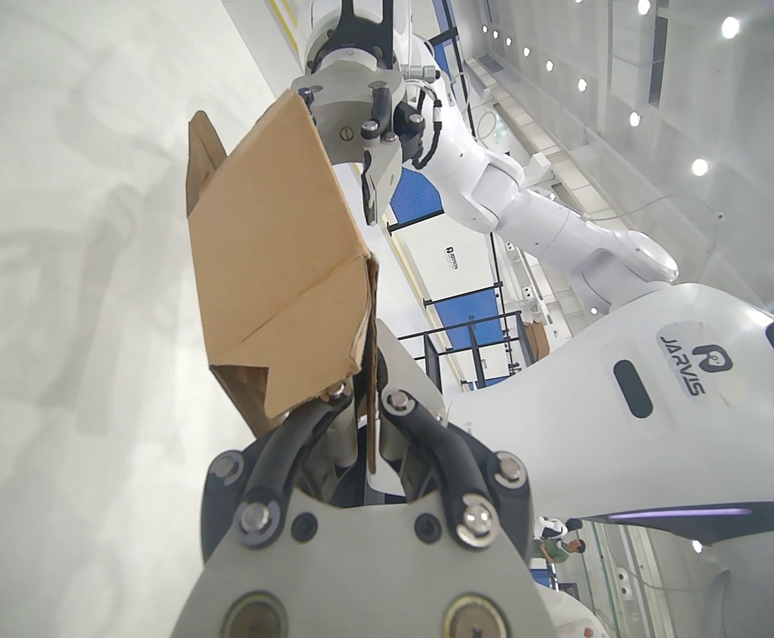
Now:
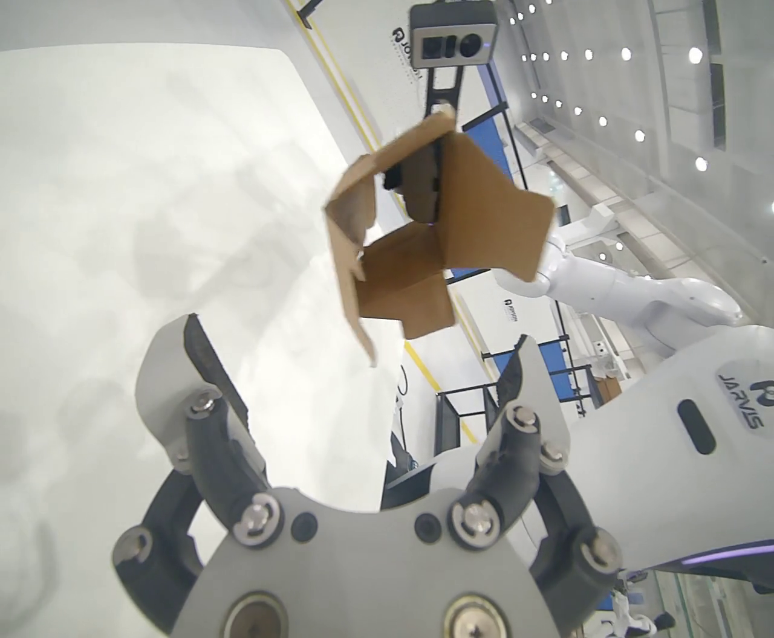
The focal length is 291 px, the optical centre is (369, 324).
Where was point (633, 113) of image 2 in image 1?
[578, 60]
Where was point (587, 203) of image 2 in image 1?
[527, 152]
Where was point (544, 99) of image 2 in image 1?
[495, 34]
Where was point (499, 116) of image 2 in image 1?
[449, 44]
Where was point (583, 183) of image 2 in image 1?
[526, 130]
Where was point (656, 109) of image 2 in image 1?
[601, 58]
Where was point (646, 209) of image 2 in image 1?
[580, 162]
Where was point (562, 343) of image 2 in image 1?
[496, 289]
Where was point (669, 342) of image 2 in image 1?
[605, 294]
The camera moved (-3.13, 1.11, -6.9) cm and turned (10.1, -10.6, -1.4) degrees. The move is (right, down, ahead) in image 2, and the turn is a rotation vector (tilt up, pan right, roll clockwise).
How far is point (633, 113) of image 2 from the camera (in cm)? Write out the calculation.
Same point in image 1: (578, 60)
Lens distortion: too large to triangulate
Depth by eye ≈ 400.8 cm
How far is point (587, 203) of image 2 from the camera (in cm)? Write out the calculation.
Same point in image 1: (527, 152)
Lens distortion: too large to triangulate
Depth by eye ≈ 514.9 cm
